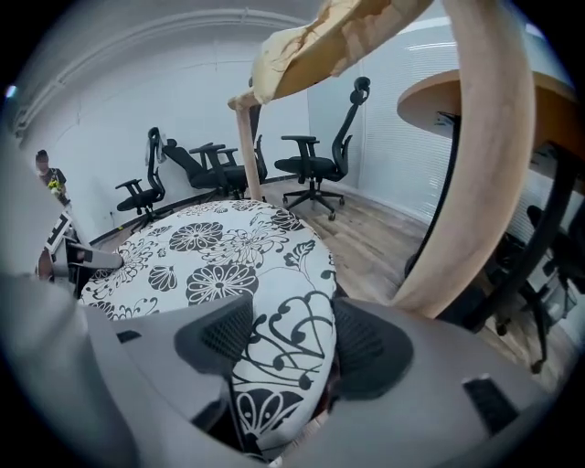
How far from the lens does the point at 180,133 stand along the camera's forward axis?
1353 mm

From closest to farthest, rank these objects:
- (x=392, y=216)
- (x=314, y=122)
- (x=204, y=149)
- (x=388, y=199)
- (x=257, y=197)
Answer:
(x=257, y=197) < (x=204, y=149) < (x=392, y=216) < (x=388, y=199) < (x=314, y=122)

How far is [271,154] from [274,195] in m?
0.858

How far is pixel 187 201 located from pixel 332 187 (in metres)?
2.209

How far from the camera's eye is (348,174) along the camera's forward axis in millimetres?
1629

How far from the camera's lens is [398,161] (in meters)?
1.024

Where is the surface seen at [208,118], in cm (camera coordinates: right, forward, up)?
(-120.0, 143.9, 160.2)

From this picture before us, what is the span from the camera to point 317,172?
3.239ft

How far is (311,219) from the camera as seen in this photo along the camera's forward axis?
1.113 meters

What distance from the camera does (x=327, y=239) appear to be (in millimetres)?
883

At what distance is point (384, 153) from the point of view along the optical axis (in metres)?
1.123

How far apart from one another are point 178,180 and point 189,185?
185mm

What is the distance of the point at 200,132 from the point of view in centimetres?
148.0

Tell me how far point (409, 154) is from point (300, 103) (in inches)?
71.44

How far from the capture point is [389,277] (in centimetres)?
59.5

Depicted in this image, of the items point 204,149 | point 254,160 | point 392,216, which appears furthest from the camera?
point 392,216

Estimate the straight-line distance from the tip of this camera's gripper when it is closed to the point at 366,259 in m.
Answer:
0.745

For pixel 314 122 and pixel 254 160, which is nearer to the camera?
pixel 254 160

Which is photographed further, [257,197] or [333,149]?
[333,149]

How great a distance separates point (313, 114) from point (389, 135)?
128.0 cm

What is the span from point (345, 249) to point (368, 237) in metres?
0.238

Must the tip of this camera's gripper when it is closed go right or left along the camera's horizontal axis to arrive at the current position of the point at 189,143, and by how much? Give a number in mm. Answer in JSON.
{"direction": "left", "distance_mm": 1470}

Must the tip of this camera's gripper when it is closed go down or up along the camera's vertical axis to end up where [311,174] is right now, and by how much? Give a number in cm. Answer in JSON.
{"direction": "up", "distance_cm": 48.0}

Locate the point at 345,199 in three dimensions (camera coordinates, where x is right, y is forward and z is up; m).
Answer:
(0.582, 1.465, 0.350)

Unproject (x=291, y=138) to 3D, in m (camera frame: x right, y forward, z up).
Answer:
(-0.014, 0.830, 0.629)

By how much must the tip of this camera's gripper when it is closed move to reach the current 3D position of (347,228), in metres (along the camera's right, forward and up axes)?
(0.412, 0.871, 0.074)

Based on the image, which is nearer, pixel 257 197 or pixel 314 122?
pixel 257 197
